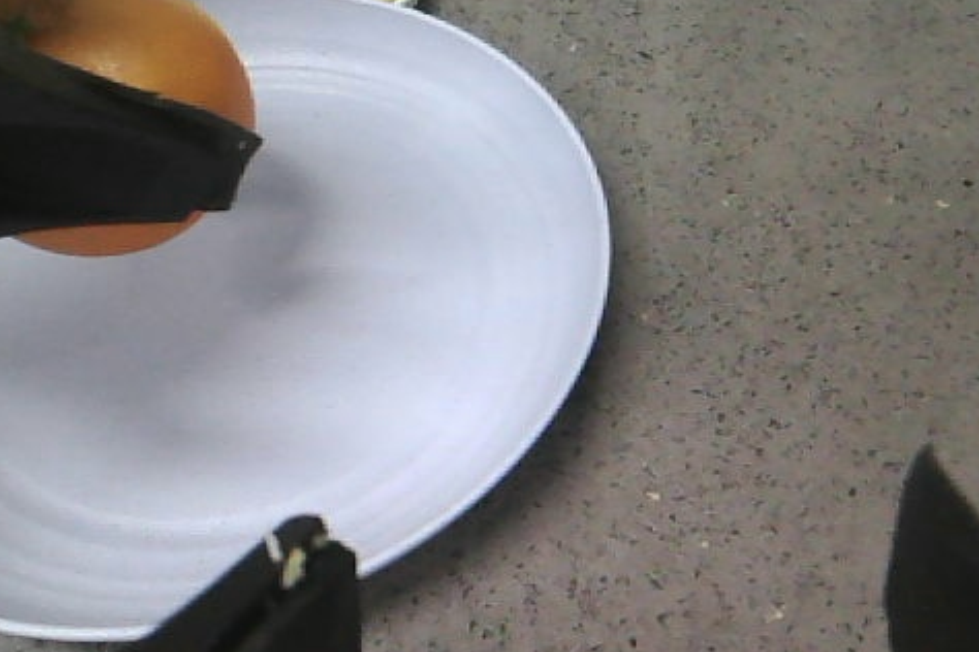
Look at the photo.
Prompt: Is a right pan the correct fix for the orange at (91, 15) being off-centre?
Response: No.

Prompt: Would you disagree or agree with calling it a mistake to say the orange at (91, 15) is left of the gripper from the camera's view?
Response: Disagree.

